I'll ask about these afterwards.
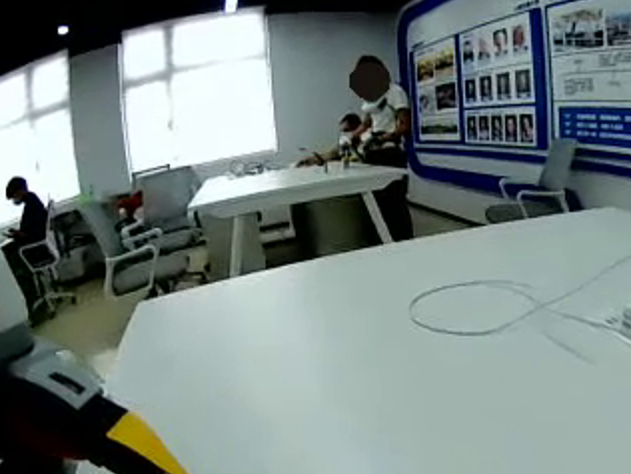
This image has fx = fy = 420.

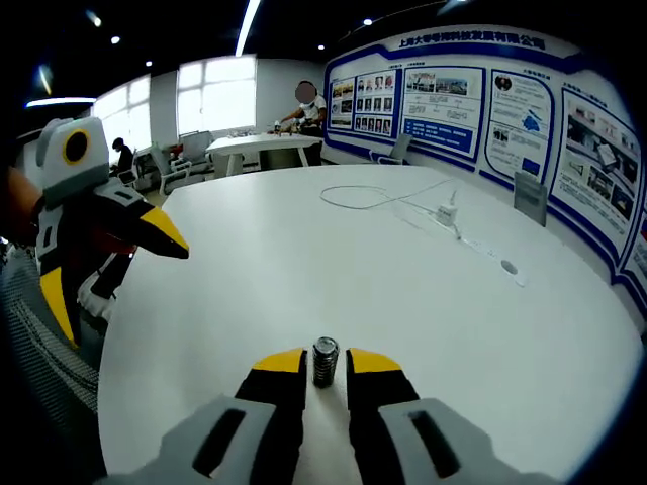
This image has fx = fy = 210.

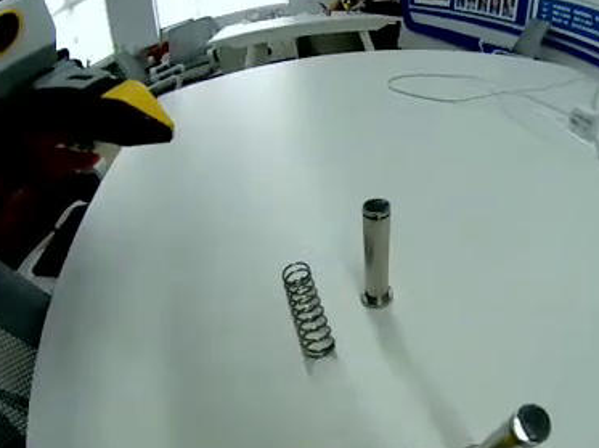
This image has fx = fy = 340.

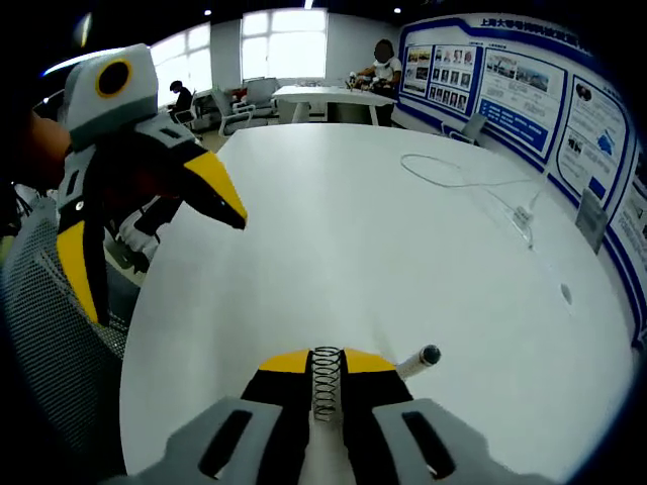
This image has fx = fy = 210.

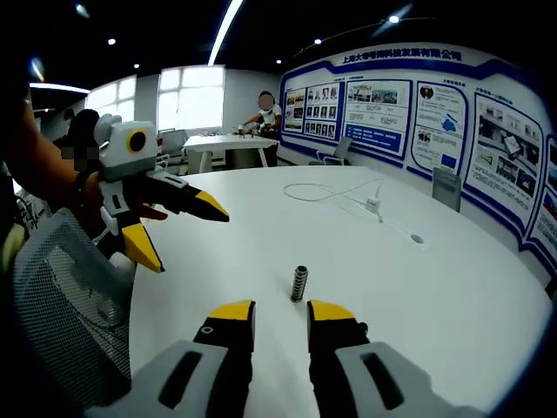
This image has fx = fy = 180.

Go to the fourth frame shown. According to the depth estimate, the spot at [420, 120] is 2.98 metres from the camera.
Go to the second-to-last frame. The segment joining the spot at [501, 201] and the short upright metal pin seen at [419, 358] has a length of 0.44 metres.
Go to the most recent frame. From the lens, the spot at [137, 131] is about 0.16 metres away.
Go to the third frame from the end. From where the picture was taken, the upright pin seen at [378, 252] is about 0.14 metres away.
